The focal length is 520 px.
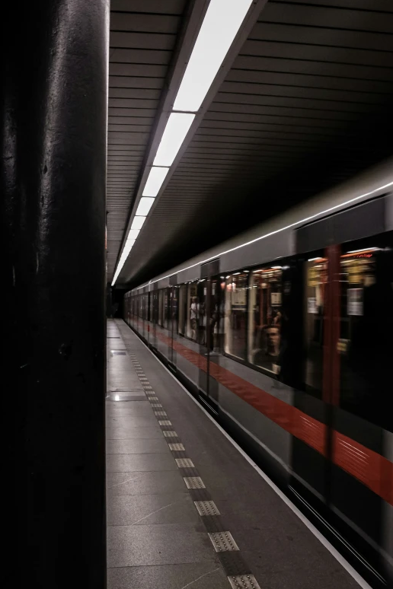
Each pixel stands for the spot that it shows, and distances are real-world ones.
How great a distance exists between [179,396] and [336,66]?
5937 mm

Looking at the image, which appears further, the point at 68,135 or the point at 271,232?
the point at 271,232

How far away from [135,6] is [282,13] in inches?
35.2

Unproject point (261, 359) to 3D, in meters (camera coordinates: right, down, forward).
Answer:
(0.63, 0.63, 5.01)

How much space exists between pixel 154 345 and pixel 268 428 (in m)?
11.5

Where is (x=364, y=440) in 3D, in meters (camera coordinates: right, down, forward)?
(0.97, 0.84, 3.00)

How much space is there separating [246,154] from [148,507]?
4.29 metres

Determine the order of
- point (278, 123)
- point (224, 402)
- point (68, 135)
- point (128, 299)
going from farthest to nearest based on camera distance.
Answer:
point (128, 299), point (224, 402), point (278, 123), point (68, 135)

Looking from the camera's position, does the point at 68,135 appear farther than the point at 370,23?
No

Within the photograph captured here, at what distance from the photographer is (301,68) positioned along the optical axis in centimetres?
399

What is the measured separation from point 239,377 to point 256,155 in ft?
9.01

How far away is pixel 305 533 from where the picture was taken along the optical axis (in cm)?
351

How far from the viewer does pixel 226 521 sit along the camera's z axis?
3.70 meters

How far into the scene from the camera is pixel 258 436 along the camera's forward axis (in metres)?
5.08

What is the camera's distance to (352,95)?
4537 millimetres

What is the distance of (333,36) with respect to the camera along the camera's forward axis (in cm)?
347

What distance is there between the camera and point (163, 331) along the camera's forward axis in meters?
13.4

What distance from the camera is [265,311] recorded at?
16.2ft

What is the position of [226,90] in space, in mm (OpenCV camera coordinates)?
(256, -1730, 4438)

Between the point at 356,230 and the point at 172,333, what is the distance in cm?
868

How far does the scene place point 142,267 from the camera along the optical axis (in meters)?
25.4

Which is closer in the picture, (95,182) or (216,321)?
(95,182)

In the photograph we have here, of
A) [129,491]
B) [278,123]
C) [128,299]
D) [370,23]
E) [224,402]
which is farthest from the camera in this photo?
[128,299]
